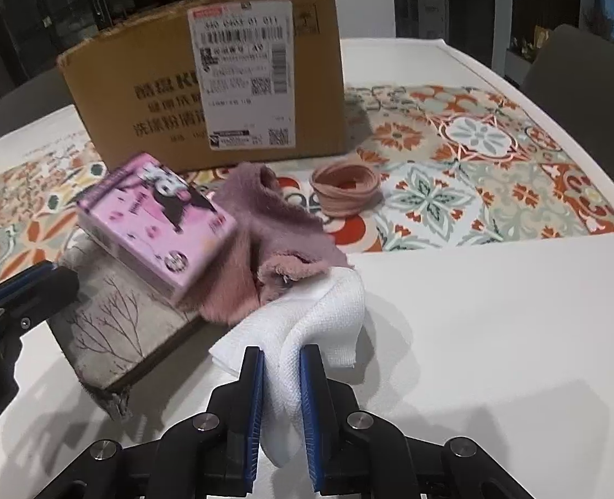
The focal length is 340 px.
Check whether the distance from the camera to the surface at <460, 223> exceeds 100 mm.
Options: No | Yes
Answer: Yes
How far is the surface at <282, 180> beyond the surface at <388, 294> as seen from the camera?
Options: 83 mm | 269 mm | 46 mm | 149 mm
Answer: 83 mm
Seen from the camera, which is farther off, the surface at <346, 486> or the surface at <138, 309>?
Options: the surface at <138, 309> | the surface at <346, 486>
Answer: the surface at <138, 309>
